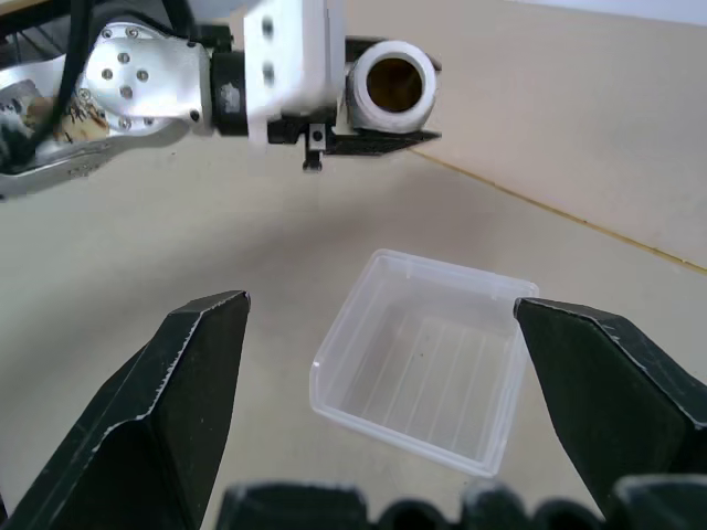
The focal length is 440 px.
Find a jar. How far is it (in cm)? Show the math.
Position in the image: (392, 78)
Opposite edges: (391, 41), (391, 133)
Size in pixels = 133 - 41 = 92 px
Actual size ~ 4.3 cm
Depth = focal length * actual size / size in pixels = 440 * 4.3 / 92 = 20.6 cm
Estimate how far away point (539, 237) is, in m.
0.324
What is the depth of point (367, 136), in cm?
23.7
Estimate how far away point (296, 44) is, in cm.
19.5
